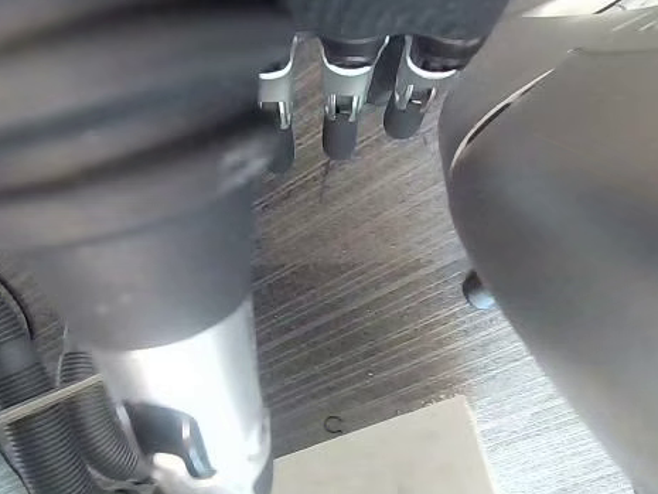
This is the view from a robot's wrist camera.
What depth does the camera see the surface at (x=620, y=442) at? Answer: 11.4 cm from the camera.
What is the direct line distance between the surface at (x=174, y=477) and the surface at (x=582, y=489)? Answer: It comes to 102.3 cm.
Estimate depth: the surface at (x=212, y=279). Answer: 5.5 cm.
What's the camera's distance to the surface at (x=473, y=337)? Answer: Looks like 73.4 cm.
